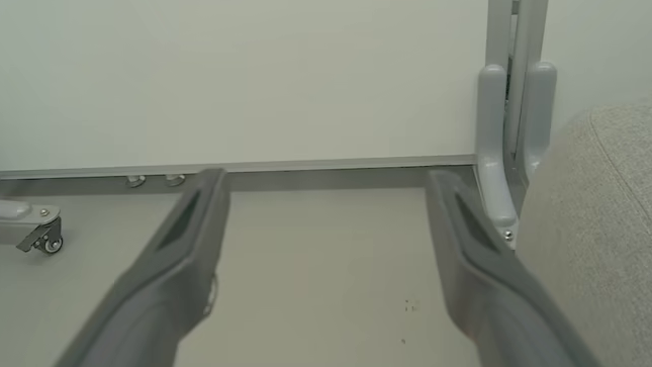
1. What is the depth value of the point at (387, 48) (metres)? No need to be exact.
0.76 m
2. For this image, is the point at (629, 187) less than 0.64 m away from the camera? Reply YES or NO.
YES
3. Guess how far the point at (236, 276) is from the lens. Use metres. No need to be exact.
0.80 m
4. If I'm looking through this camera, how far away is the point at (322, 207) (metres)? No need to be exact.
0.92 m
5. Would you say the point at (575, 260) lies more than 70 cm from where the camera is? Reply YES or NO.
NO
